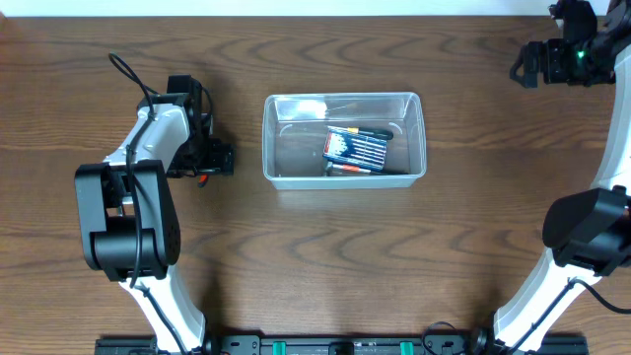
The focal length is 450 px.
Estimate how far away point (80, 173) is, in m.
0.498
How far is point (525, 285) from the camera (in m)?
0.634
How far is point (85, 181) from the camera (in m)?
0.494
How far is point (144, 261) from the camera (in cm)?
51.1
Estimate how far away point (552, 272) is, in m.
0.559
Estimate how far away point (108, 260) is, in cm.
50.7
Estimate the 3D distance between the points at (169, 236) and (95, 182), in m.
0.100
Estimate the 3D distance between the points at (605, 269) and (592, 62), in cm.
28.3
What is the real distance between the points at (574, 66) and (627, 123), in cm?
19.5
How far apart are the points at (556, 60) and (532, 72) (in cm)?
3.5
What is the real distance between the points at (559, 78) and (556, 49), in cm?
4.2
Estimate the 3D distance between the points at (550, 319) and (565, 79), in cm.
34.6
